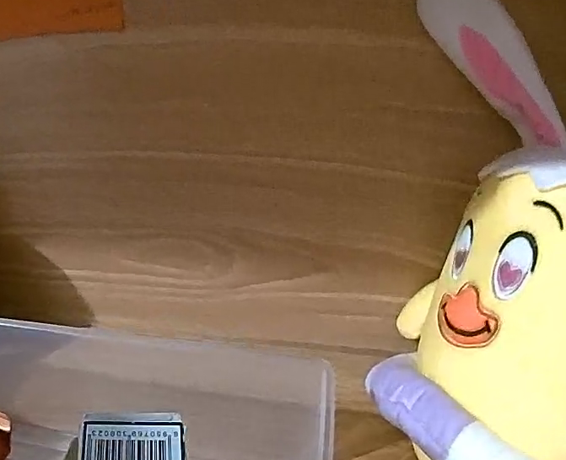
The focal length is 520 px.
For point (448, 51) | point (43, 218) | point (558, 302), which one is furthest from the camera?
point (43, 218)

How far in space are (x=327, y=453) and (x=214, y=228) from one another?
18.6cm

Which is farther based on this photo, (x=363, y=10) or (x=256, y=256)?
(x=256, y=256)

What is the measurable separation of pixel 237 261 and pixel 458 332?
16.1 cm

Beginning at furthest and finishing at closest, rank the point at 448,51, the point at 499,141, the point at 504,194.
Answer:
1. the point at 499,141
2. the point at 448,51
3. the point at 504,194

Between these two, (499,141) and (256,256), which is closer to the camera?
(499,141)

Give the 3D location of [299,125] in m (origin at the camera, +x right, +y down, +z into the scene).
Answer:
(0.012, -0.062, 0.308)

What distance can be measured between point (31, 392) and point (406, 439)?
218mm

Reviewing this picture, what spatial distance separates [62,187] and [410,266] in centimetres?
23.3

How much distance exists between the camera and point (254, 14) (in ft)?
0.933

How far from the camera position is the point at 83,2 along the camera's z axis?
11.01 inches

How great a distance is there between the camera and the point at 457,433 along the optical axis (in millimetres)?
190

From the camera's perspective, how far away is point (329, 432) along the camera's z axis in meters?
0.190

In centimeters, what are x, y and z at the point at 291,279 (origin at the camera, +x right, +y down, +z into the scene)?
(0.5, 3.2, 34.5)

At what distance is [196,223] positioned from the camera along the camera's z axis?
0.332 meters

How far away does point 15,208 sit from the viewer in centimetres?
32.9

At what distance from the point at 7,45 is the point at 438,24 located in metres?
0.255

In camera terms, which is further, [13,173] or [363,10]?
[13,173]

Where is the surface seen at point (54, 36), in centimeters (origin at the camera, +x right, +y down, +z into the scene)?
(-12.9, -12.6, 28.7)

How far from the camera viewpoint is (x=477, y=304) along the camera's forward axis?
223 millimetres

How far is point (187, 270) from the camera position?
0.345 m

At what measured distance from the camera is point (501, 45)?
24.9 cm

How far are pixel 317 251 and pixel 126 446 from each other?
23.4 centimetres
